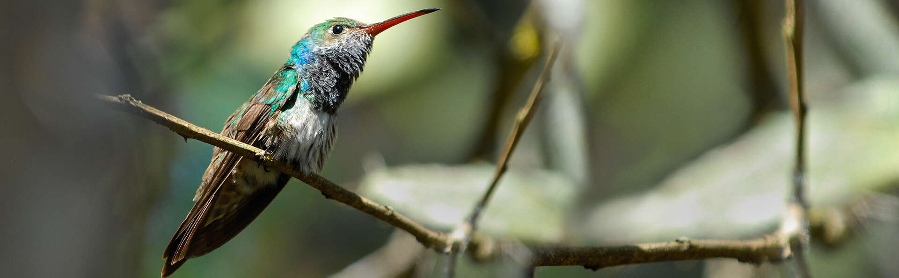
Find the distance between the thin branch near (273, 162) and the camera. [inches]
7 in, roughly.
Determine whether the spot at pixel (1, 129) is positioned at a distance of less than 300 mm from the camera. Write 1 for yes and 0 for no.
1
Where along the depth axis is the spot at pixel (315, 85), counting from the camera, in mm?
Depth: 202 mm.
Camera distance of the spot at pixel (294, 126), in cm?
I'd say 21 cm.
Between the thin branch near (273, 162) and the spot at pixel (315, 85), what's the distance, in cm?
The distance is about 3 cm.
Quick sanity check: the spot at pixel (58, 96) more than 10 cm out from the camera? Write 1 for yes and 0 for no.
1
